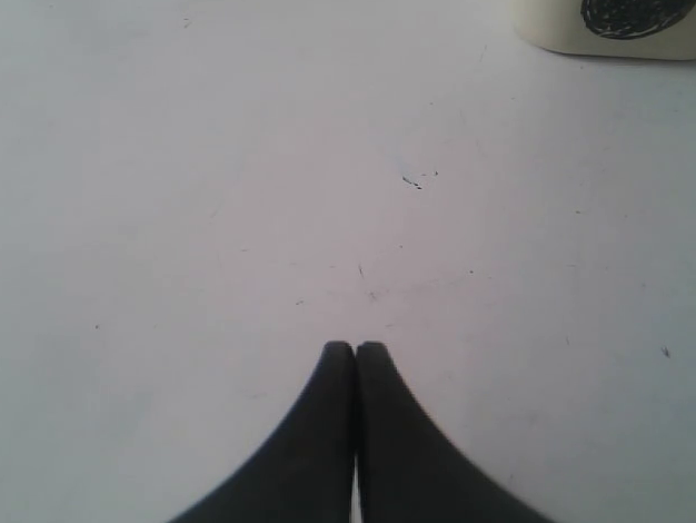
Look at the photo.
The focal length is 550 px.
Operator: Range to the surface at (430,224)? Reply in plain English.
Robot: The camera is 29.1 cm from the surface at (430,224).
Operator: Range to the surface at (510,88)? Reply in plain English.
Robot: The camera is 36.5 cm from the surface at (510,88).
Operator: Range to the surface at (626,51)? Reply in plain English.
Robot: The camera is 37.0 cm from the surface at (626,51).
